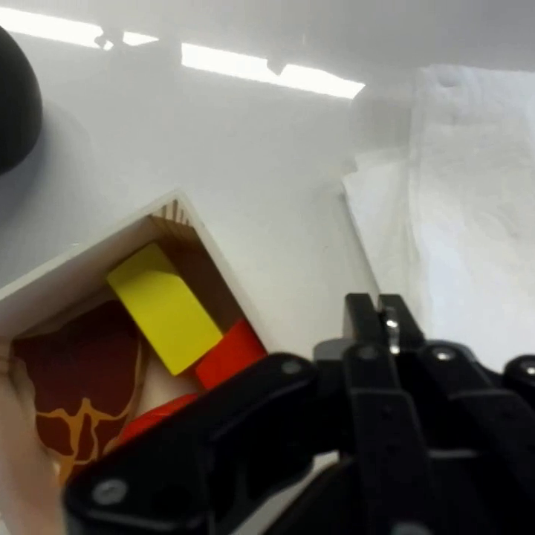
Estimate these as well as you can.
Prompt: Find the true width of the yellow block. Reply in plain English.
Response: I'd put it at 30 mm.

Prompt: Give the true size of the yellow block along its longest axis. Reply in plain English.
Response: Roughly 59 mm at its longest.

